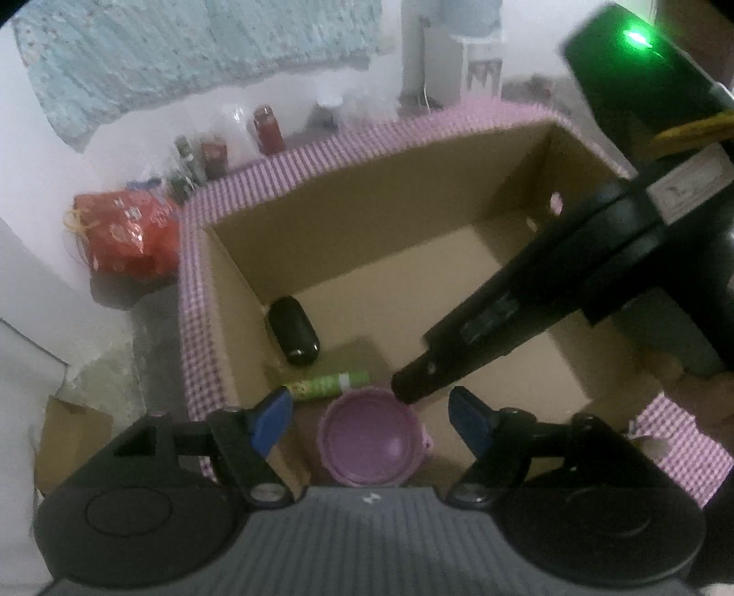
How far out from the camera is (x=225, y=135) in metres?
1.084

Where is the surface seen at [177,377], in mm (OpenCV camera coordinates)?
(-487, 169, 772)

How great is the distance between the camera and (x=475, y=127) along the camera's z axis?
9.16 inches

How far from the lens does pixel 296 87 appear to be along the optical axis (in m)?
1.091

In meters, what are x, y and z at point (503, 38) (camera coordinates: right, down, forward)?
(0.526, -1.060, 0.950)

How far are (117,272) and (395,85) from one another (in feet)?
4.128

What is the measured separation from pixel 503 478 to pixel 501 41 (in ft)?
4.837

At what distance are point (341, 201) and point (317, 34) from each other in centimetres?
115.2

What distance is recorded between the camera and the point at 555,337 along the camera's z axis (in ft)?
0.888

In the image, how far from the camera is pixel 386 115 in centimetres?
118.2

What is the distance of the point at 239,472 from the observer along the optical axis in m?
0.066

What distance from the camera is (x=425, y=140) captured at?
0.227 metres

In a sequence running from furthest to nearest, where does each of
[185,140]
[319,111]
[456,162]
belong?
[319,111], [185,140], [456,162]

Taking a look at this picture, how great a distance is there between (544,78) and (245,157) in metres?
1.518

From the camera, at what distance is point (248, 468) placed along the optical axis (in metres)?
0.069

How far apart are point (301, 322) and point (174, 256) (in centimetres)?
73.2

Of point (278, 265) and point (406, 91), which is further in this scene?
point (406, 91)

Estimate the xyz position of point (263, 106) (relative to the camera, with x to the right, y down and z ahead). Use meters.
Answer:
(-0.392, -0.760, 1.077)

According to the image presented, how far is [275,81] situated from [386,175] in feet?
3.752

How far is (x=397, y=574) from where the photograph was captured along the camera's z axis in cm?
4.2

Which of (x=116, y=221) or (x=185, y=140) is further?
(x=185, y=140)

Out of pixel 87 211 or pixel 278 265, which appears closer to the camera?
pixel 278 265

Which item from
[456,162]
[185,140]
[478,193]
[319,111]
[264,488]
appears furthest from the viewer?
[319,111]
